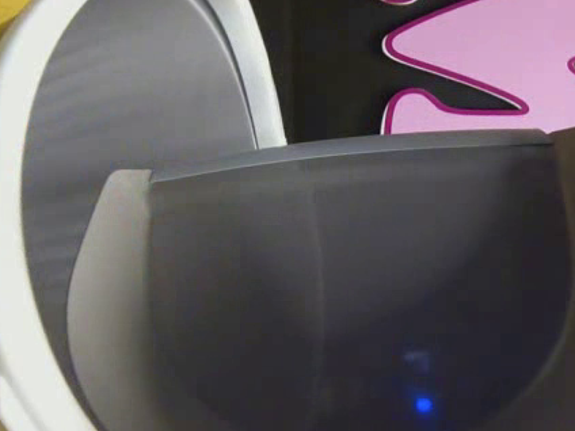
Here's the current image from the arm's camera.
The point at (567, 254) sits 0.13 m from the camera.
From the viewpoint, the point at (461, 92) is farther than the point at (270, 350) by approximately 0.20 m.
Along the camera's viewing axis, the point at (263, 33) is 0.39 m out.
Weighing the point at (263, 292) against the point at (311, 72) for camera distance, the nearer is the point at (263, 292).
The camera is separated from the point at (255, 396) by 0.13 m.
